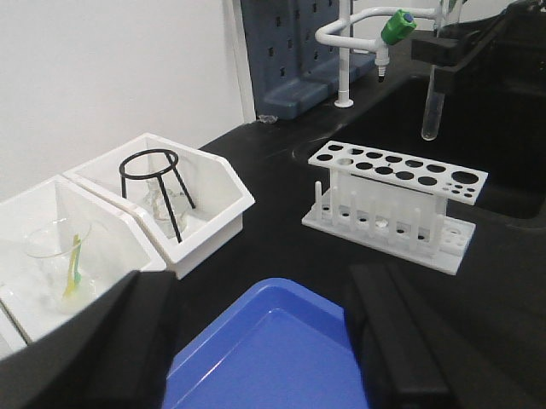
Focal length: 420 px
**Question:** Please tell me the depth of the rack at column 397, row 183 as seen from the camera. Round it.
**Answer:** 54cm from the camera.

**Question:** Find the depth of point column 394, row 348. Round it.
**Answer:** Roughly 9cm from the viewpoint.

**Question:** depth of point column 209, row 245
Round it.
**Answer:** It's roughly 59cm from the lens.

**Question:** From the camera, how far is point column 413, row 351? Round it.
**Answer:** The depth is 9cm.

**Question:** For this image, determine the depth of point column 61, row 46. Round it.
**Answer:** Looks like 63cm.

